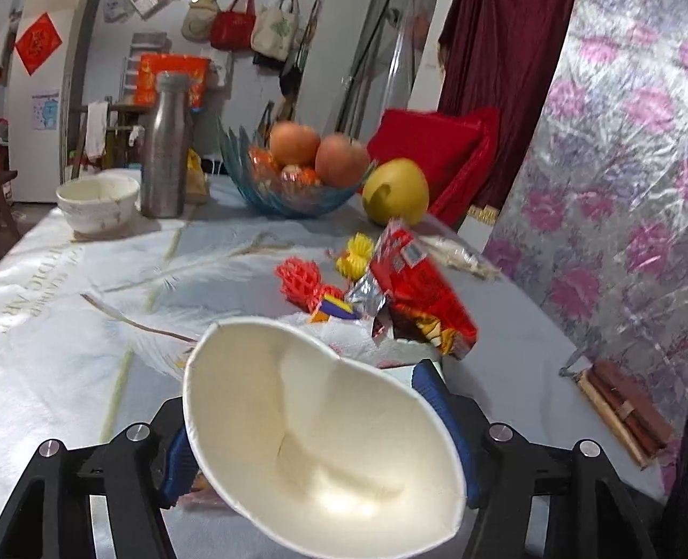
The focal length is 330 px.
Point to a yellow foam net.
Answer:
(355,257)

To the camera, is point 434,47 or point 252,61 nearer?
point 434,47

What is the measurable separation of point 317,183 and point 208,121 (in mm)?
2041

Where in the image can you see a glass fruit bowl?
[224, 153]

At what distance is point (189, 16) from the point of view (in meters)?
1.511

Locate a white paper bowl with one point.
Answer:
(331, 453)

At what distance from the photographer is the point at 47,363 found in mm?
168

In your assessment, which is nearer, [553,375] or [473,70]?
[553,375]

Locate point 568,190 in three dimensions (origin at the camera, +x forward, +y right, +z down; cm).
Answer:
(56.9, 48.6, -19.0)

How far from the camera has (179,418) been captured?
7.8 centimetres

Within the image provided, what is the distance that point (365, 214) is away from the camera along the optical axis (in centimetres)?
64.8

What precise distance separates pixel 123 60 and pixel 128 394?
2511 millimetres

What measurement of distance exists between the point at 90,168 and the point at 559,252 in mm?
2366

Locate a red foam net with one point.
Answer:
(300, 282)

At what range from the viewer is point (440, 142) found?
94.5cm

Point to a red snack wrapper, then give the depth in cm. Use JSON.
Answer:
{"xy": [426, 288], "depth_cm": 22.4}

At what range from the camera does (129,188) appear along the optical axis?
0.367 meters

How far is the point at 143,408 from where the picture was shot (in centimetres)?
17.9

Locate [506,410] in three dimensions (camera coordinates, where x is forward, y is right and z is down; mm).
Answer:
(271, 158, 124)

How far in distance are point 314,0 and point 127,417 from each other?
258.1cm

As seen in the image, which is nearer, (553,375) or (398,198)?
(553,375)

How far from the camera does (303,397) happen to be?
11.3cm

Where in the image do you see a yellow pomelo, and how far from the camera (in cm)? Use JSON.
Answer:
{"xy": [398, 190], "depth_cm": 56.3}
